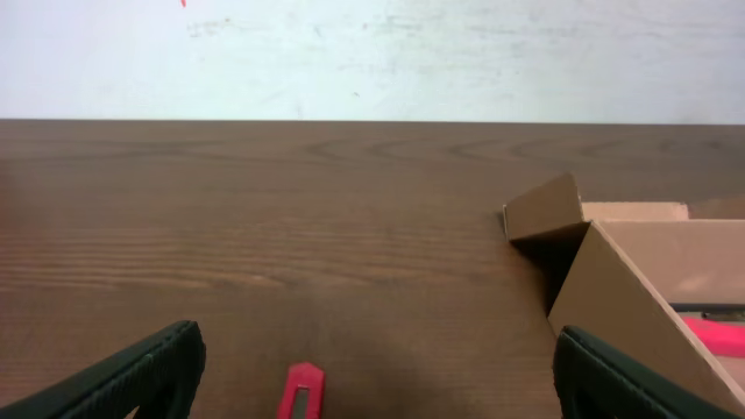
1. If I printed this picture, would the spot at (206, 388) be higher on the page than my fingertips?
no
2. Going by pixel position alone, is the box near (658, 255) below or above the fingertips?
above
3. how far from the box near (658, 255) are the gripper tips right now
26.4cm
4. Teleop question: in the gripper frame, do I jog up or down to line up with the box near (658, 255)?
down
